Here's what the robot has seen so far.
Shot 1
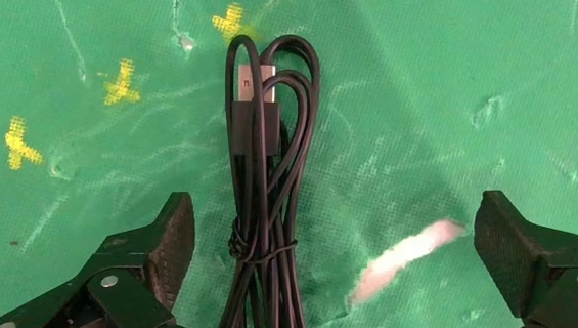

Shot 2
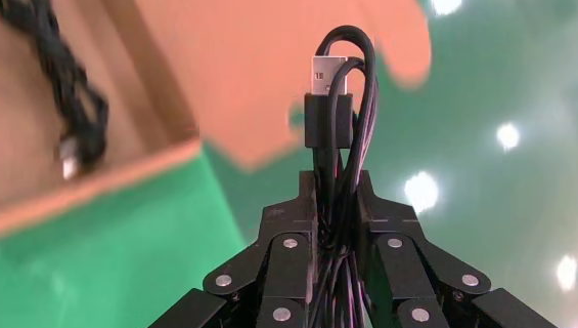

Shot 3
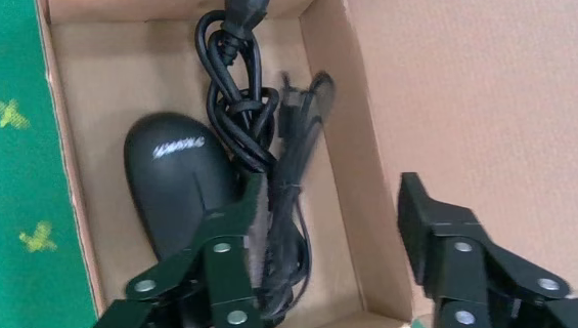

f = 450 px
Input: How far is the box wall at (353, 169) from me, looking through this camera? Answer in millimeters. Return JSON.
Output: {"estimate_mm": 336}
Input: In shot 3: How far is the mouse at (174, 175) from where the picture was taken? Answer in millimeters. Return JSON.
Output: {"estimate_mm": 268}
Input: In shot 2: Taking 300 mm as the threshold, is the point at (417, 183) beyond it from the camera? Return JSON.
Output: {"estimate": true}
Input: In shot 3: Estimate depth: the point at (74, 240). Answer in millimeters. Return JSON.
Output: {"estimate_mm": 270}
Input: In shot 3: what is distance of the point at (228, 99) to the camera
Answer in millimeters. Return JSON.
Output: {"estimate_mm": 288}
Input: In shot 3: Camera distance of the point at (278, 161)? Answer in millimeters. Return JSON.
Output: {"estimate_mm": 290}
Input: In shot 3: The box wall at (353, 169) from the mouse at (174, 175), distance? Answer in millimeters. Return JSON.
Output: {"estimate_mm": 135}
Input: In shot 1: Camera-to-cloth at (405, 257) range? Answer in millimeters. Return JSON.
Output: {"estimate_mm": 165}
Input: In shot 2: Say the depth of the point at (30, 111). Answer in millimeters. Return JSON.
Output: {"estimate_mm": 404}
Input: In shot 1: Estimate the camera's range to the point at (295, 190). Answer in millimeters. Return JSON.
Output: {"estimate_mm": 155}
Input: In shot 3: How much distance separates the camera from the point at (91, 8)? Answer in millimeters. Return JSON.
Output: {"estimate_mm": 274}
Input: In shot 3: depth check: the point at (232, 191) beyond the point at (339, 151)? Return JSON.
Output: {"estimate": false}
